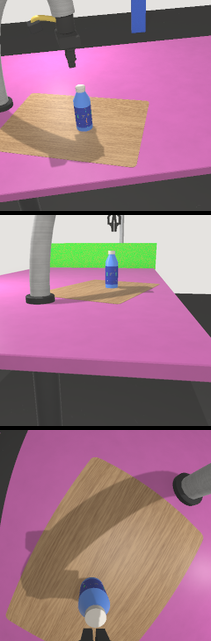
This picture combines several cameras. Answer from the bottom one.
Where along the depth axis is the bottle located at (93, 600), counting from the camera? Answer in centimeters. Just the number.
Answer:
20.9
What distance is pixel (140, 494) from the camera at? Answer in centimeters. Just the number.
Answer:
36.1
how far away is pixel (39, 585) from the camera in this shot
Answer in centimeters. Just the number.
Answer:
31.7
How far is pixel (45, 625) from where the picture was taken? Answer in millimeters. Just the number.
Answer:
311
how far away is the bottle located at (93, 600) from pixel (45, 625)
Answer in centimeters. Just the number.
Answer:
20.8
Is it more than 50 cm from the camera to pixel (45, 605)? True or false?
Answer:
false
